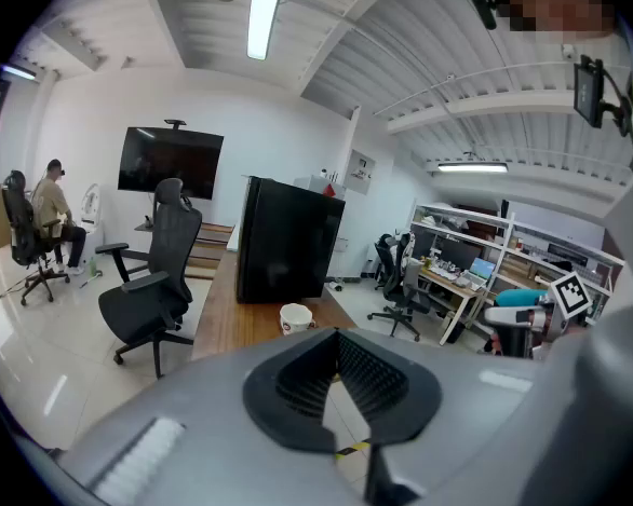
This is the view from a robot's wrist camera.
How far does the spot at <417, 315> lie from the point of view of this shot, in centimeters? 207.4 cm
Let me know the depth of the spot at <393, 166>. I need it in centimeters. 261.3 cm
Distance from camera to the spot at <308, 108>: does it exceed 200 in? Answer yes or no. No
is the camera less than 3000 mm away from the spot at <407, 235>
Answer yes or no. Yes
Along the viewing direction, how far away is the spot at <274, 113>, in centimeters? 172.1 cm
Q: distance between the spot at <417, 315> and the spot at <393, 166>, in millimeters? 2625 mm
